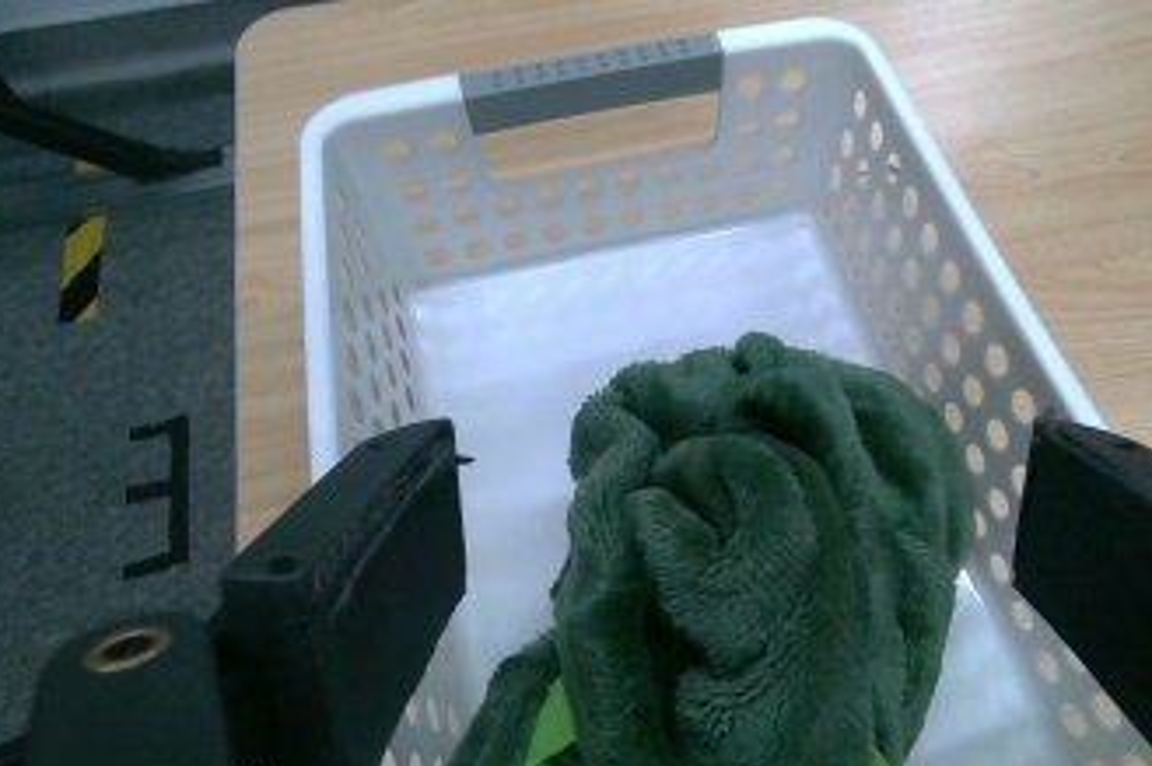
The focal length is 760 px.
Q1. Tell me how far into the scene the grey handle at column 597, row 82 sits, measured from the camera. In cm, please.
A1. Depth: 22.8 cm.

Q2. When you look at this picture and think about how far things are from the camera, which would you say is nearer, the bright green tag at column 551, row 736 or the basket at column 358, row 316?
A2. The bright green tag, I think.

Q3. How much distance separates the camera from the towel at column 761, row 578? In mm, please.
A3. The camera is 128 mm from the towel at column 761, row 578.

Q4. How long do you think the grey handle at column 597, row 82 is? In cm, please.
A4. It's about 7.8 cm long.

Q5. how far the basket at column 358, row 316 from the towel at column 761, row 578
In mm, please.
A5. Around 139 mm.

